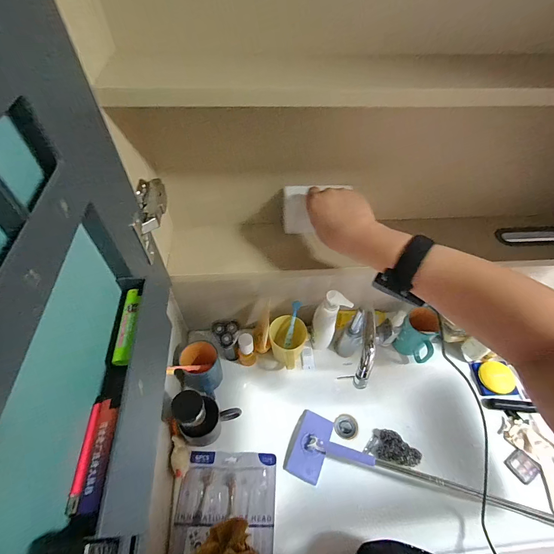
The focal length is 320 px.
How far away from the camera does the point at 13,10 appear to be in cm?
19.7

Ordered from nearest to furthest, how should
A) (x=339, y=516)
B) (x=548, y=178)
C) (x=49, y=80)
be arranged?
(x=49, y=80) < (x=548, y=178) < (x=339, y=516)

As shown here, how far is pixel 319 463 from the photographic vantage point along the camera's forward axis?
723mm

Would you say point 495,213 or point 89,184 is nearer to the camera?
point 89,184

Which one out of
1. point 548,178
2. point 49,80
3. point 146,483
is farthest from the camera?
point 548,178

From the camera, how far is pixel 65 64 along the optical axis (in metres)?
0.243

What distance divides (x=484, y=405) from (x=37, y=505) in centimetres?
84.0

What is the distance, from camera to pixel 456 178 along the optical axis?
689 mm

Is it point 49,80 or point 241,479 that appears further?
point 241,479

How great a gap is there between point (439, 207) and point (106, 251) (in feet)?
2.317

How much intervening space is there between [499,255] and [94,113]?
2.419 ft

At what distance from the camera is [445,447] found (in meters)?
0.711

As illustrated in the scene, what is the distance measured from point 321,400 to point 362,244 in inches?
22.54

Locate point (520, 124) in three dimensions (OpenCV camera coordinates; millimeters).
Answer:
(434, -267, 571)

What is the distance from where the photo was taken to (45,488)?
0.188m

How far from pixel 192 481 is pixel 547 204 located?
0.847 meters

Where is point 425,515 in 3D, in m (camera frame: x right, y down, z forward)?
(0.300, 0.483, 0.597)

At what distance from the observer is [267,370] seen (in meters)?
0.759

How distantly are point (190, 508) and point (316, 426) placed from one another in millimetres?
348

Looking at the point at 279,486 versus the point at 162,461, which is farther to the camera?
the point at 279,486

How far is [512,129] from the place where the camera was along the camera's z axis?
583 mm

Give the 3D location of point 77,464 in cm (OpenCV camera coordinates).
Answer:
(-14.4, 13.6, 22.1)

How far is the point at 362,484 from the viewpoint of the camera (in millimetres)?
678
